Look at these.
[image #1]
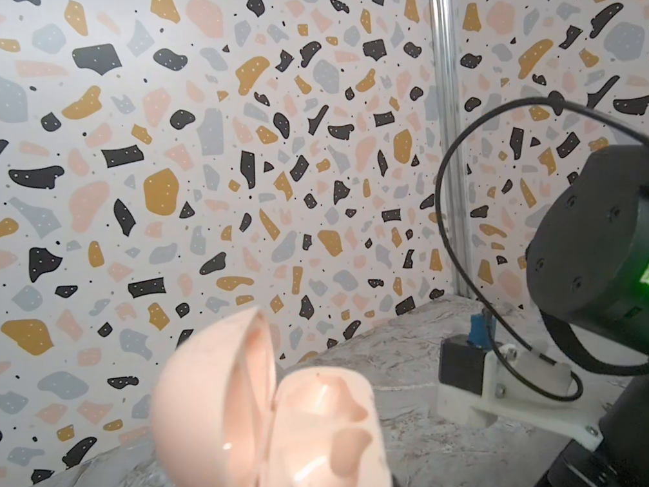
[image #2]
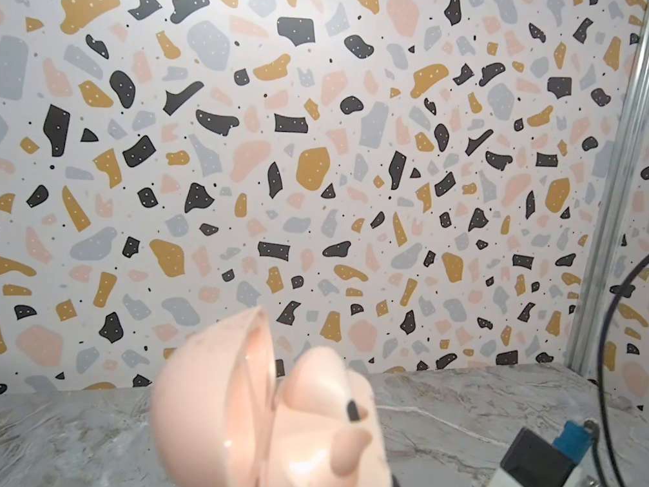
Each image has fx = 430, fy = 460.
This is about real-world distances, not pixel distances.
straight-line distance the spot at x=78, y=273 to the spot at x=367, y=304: 45.8 centimeters.
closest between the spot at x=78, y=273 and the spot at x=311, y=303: The spot at x=78, y=273.
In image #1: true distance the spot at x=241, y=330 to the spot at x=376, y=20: 87.5 centimeters.
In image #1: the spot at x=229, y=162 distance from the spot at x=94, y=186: 20.4 centimeters.
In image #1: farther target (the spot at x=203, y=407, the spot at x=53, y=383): The spot at x=53, y=383.
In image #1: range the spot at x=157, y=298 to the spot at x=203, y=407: 65.5 centimeters.
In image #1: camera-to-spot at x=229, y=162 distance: 71.4 centimeters.
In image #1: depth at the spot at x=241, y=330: 8.1 centimeters.
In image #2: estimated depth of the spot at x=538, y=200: 83.8 centimeters.
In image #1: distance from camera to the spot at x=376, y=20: 84.5 centimeters.
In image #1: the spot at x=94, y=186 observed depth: 60.5 centimeters.
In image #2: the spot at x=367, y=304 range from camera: 77.3 centimeters.
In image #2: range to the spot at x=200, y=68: 59.9 centimeters.
